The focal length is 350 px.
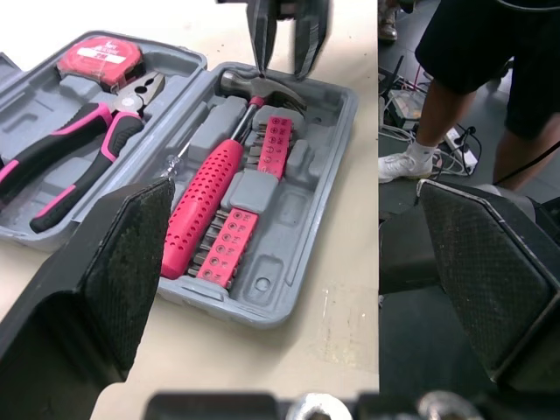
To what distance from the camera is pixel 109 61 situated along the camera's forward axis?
270mm

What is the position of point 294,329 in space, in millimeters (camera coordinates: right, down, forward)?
(7, 61, 176)

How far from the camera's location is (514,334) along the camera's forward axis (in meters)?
0.061

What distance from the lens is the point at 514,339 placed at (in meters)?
0.061

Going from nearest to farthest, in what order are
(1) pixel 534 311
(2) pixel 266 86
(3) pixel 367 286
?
(1) pixel 534 311 → (3) pixel 367 286 → (2) pixel 266 86

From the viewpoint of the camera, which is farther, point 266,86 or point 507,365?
point 266,86

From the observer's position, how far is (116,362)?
6.5 centimetres

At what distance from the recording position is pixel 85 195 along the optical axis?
0.203 m

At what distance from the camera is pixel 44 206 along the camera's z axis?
0.209 m

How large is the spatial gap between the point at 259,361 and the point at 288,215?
8.4cm

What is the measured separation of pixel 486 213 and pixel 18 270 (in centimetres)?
22.6

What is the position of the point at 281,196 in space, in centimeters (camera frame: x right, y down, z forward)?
(0.0, -0.9, 22.4)

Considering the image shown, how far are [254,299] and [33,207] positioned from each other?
14.8cm

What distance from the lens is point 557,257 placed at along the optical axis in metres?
0.058

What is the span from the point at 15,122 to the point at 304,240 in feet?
0.752

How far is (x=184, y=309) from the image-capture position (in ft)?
0.589

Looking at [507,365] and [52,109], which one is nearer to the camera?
[507,365]

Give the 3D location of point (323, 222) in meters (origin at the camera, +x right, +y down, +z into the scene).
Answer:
(0.027, 0.008, 0.222)

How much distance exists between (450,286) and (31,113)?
0.300 metres

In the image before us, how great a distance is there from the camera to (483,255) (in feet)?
0.229

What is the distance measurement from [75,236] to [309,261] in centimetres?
13.6

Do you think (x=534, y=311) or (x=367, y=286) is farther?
(x=367, y=286)

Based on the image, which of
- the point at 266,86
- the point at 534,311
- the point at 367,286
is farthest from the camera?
the point at 266,86
